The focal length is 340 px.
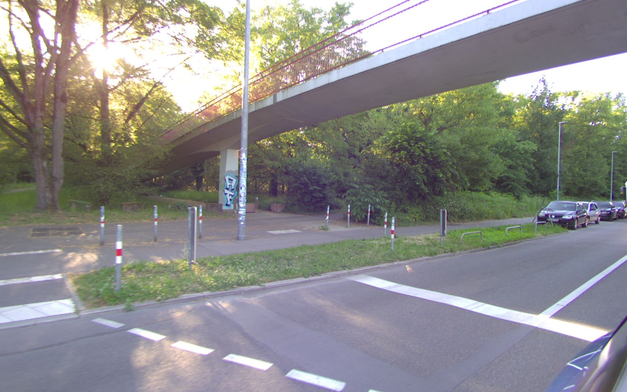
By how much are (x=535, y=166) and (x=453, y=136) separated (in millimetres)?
20395

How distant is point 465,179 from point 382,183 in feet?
20.0

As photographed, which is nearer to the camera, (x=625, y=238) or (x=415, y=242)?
(x=415, y=242)

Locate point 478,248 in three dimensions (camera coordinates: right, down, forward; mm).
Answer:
(5070, 1513, 10442)

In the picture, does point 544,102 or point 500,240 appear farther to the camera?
point 544,102

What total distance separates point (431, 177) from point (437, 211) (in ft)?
6.02

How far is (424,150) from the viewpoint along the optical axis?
57.9 ft

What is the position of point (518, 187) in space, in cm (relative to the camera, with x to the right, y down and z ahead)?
(1881, -76, 3148)

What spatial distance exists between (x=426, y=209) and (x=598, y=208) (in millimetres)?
13096

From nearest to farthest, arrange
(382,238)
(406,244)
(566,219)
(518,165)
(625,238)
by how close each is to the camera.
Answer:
(406,244) < (382,238) < (625,238) < (566,219) < (518,165)

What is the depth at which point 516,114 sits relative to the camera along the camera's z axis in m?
51.0

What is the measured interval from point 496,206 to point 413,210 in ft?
32.2

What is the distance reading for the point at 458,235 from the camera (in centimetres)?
1194

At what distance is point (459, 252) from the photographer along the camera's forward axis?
31.5ft

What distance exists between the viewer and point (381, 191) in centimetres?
1584

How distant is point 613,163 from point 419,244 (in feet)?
202

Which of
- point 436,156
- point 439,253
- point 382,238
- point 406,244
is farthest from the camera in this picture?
point 436,156

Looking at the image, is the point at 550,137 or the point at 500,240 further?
the point at 550,137

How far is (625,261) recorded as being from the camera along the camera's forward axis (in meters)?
8.34

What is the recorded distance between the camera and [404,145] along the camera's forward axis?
17399 mm

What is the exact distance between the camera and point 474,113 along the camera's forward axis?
758 inches

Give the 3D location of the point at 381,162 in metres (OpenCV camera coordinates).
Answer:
(3.44, -1.56, 16.51)

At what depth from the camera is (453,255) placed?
30.2 feet
